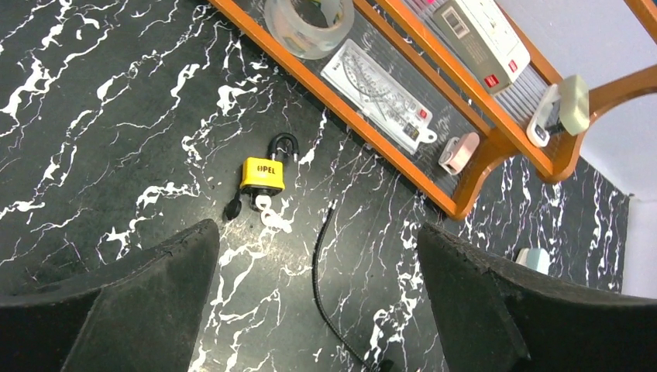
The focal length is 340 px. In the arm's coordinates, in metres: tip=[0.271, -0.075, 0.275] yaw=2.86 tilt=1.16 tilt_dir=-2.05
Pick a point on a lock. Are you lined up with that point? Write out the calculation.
Lock: pixel (261, 182)
Going straight down, the gripper lands at: (222, 254)
Gap right in the picture ≈ 0.032 m
Gap up in the picture ≈ 0.080 m
Picture right, in the arm's axes = (cos(yaw), sin(yaw)) = (cos(2.86), sin(2.86)) = (-0.961, 0.278)
Picture up, in the arm's axes = (-sin(yaw), cos(yaw)) = (-0.278, -0.961)
Move = gap right × picture right + gap up × picture up = 0.032 × (-0.961, 0.278) + 0.080 × (-0.278, -0.961) = (-0.053, -0.068) m
Goal = tip + move = (0.271, -0.075) + (-0.053, -0.068) = (0.218, -0.143) m
Length of the move = √((-0.053)² + (-0.068)²) = 0.086 m
Lined up (within 0.02 m)? 0.086 ≥ 0.02, so no
